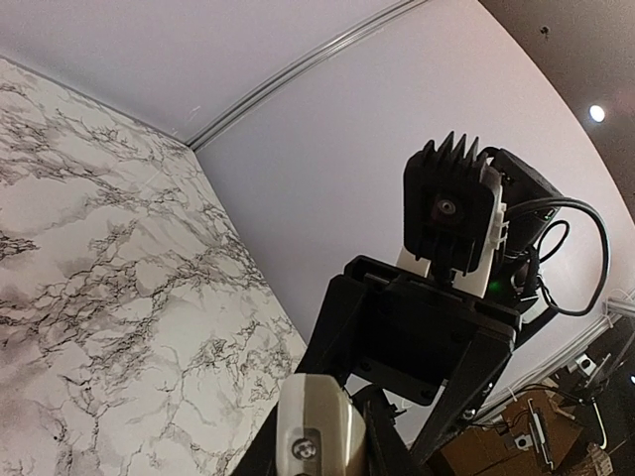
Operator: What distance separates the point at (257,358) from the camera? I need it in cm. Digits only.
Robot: 53.8
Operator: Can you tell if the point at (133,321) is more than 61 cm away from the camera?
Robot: No.
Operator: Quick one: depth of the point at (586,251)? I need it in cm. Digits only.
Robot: 68.8
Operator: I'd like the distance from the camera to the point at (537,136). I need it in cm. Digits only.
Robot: 72.1
